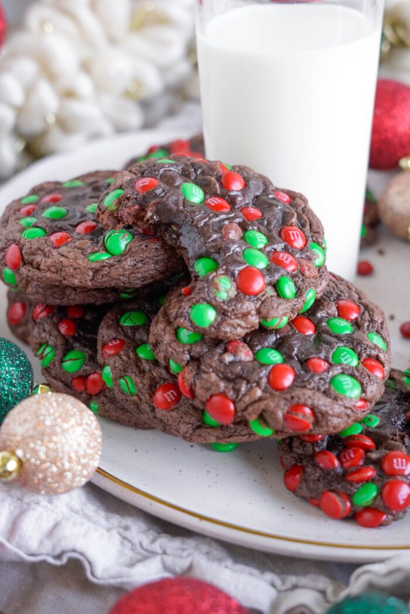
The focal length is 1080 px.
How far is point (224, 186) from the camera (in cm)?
43.6
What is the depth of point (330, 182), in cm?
50.0
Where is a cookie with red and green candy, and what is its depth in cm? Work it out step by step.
Pixel: (286, 366)
Opposite edges: (164, 364), (389, 358)
Size in the image = sqrt((389 - 164)^2 + (364 - 358)^2) = 225 px
True size: about 8.4 cm
Depth = focal length * true size / size in the image = 1080 * 8.4 / 225 = 40.3 cm
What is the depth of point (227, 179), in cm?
43.7
